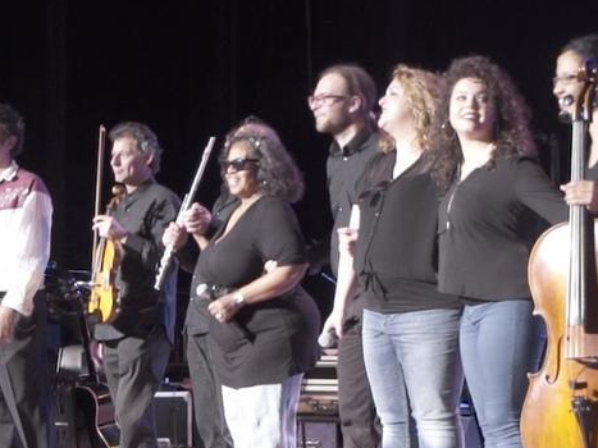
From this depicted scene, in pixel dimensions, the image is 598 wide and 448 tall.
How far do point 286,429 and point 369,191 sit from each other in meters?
0.96

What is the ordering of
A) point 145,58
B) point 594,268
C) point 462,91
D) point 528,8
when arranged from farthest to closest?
point 145,58 → point 528,8 → point 462,91 → point 594,268

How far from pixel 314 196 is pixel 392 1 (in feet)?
5.49

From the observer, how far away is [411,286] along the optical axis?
483 cm

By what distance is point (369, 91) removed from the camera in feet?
18.5

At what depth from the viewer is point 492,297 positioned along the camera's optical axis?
447 cm

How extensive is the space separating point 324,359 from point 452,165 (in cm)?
423

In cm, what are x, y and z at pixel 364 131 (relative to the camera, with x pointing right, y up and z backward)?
(23, 33, -557)

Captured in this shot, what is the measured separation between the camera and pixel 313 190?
1197cm

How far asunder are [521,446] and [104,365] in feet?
7.94

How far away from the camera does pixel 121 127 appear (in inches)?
254

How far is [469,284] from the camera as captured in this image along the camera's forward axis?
4.52 metres

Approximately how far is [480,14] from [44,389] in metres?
5.61

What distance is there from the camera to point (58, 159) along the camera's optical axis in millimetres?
12378

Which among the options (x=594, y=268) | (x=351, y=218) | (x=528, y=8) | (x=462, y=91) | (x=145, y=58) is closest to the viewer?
(x=594, y=268)

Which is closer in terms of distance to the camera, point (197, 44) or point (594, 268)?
point (594, 268)

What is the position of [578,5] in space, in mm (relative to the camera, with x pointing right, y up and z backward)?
(1880, 1470, -10623)

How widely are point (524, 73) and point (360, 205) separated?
5837 mm

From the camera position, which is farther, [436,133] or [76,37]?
[76,37]

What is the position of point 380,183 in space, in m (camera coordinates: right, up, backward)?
(0.27, 0.13, -5.17)

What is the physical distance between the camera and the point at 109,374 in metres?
6.25

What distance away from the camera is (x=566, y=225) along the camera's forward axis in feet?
13.1
